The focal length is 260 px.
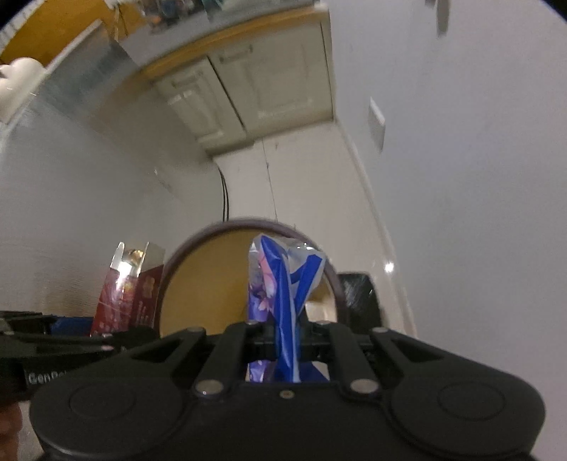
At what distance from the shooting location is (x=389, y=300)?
723 mm

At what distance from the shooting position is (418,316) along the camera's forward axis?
1.902 feet

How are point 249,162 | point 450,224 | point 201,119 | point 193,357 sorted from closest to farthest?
point 193,357 → point 450,224 → point 201,119 → point 249,162

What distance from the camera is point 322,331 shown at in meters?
0.100

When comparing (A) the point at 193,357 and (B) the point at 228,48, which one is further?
(B) the point at 228,48

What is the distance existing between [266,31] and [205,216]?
1.906ft

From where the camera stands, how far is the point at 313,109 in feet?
2.954

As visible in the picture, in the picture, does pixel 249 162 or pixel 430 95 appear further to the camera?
pixel 249 162

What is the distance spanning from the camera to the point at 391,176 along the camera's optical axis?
55.5 cm

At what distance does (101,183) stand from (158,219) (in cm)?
17.0

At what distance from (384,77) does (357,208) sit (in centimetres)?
48.9

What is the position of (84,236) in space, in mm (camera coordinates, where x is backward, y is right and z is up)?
(-322, -320, 15)

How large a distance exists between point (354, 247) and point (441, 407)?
773 mm

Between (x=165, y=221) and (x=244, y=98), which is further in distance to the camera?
(x=244, y=98)

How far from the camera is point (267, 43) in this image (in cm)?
59.8

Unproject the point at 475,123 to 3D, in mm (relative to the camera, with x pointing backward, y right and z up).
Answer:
(-205, 197, 129)

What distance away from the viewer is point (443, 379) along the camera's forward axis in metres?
0.052

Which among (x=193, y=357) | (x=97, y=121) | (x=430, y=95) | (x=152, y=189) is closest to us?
(x=193, y=357)

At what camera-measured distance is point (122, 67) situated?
1.458 ft

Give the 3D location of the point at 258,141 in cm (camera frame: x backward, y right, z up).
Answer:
(-101.1, -12.2, 42.4)

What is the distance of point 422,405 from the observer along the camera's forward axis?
0.044 m

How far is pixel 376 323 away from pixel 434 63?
1.525 ft

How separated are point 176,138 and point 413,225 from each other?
2.210 ft
